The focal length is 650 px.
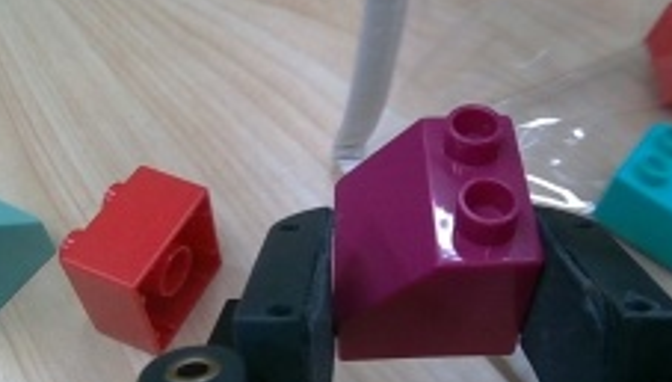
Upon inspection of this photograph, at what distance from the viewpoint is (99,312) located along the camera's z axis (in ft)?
0.508

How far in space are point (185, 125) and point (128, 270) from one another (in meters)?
0.083

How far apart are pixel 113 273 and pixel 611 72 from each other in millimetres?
191

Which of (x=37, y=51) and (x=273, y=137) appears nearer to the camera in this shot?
(x=273, y=137)

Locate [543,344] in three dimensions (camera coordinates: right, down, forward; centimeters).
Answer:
(2.9, 2.1, 8.6)

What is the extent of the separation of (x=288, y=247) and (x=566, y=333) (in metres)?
0.039

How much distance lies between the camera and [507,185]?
82 millimetres

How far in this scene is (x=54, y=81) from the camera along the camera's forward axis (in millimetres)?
226

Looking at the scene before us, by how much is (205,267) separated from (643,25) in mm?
204

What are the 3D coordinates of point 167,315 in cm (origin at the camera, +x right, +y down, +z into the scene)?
(-4.0, 3.0, 15.7)

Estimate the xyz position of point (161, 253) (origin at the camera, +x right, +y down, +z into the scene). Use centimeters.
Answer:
(-3.8, 1.4, 14.4)

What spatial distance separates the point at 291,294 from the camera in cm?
7.6

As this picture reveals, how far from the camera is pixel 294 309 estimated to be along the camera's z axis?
0.073 m

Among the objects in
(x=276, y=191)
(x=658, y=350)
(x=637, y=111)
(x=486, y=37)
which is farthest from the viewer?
(x=486, y=37)

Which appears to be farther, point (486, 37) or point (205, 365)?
point (486, 37)

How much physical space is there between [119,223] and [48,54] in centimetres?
11.5

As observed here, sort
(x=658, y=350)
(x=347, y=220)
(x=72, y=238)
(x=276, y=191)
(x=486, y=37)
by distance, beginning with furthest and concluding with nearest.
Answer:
(x=486, y=37) > (x=276, y=191) > (x=72, y=238) > (x=347, y=220) > (x=658, y=350)

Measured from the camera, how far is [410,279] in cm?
8.3

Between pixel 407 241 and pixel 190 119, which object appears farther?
pixel 190 119

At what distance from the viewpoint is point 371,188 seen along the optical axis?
0.097 meters

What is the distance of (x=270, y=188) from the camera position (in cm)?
19.8

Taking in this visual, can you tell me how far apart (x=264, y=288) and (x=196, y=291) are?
0.312ft

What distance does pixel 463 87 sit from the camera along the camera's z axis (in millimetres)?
230
